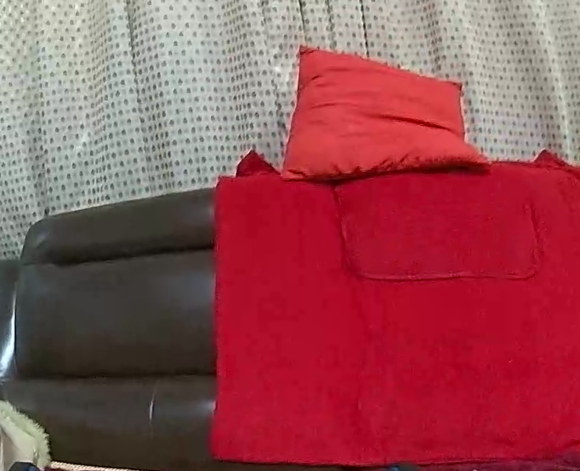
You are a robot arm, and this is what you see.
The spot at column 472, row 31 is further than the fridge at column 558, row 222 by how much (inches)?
fridge not visible
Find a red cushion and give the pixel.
column 375, row 115
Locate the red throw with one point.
column 417, row 321
